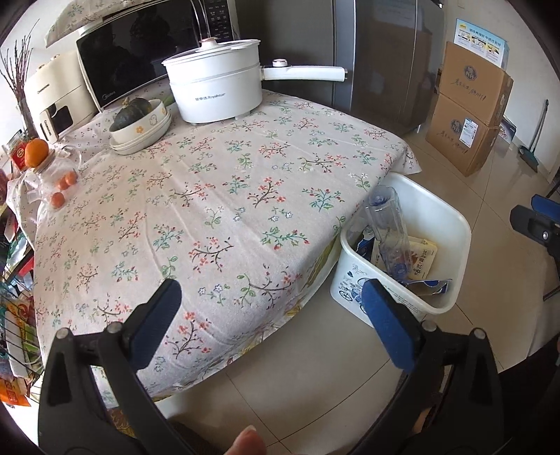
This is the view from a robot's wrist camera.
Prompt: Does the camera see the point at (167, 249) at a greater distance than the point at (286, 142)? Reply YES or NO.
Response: NO

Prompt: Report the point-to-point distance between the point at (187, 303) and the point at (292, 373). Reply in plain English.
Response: Straight-line distance, the point at (187, 303) to the point at (292, 373): 34.8 cm.

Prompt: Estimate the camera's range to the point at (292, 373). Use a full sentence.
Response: The distance between the lens and the point at (292, 373) is 39.6 cm.

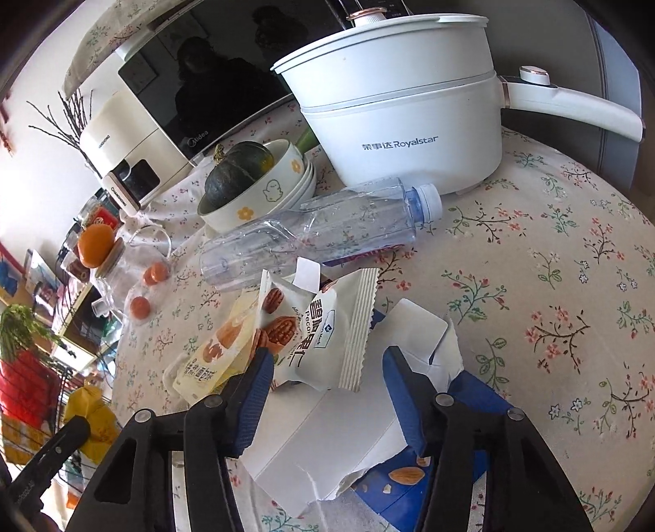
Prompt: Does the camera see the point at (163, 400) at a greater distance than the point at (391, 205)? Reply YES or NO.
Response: YES

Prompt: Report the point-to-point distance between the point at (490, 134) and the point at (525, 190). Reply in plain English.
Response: Straight-line distance, the point at (490, 134) to the point at (525, 190): 7.0 cm.

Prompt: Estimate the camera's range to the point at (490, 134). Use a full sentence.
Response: The distance between the lens and the point at (490, 134) is 16.6 cm.

